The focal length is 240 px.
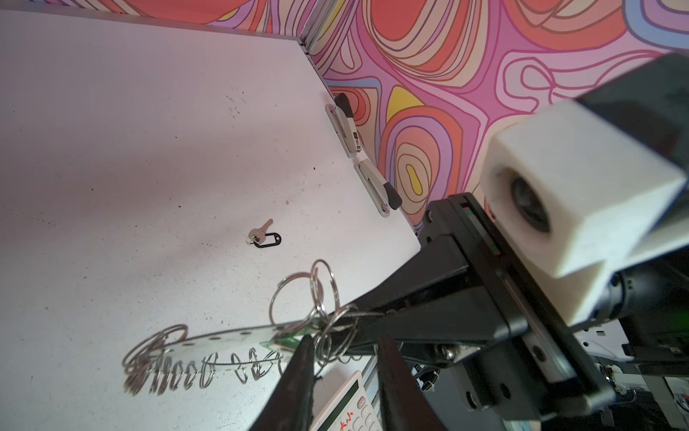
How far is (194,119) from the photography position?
423 millimetres

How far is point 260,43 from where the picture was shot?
60.0 cm

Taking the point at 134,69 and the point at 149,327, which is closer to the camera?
the point at 149,327

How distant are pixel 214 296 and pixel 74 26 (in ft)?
1.425

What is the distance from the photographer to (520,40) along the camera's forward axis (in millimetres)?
475

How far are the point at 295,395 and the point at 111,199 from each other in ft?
1.279

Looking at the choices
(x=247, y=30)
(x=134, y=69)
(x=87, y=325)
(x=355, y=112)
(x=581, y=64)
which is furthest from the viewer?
(x=355, y=112)

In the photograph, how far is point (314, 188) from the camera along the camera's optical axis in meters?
0.531

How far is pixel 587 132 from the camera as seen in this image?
5.5cm

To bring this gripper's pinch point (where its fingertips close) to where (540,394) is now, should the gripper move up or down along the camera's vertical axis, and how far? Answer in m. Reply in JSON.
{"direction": "down", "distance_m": 0.022}

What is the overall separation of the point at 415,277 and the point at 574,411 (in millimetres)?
72

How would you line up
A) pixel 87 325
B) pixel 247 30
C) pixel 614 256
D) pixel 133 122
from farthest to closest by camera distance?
pixel 247 30
pixel 133 122
pixel 87 325
pixel 614 256

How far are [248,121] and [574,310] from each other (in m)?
0.534

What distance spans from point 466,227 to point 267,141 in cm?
46.0

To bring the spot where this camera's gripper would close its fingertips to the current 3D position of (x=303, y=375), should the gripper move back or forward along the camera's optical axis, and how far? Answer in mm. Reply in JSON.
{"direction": "back", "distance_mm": 23}

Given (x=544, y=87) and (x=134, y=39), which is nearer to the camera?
(x=134, y=39)

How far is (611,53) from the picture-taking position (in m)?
0.413

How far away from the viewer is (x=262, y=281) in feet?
1.282

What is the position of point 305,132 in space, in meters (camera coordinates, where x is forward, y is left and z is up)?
(0.579, 0.099, 0.177)

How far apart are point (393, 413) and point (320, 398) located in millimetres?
382

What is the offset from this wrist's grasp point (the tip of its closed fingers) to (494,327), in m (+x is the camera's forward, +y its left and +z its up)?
(0.006, -0.062, 0.006)

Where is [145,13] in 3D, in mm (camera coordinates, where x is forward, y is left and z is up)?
(455, 380, 350)

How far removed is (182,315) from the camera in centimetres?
31.4

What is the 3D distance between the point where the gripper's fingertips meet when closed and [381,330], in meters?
0.024

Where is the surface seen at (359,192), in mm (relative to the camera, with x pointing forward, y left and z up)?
(617, -33, 46)

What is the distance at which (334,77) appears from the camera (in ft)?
2.502

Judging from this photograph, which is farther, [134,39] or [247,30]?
[247,30]
